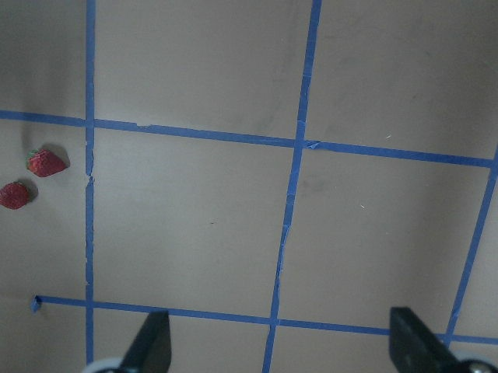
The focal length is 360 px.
Pointing the fingers straight at the strawberry located at (43, 163) calls for a shift of 244 mm left and 59 mm up.
Measured from the camera, the strawberry located at (43, 163) is 400 mm away.
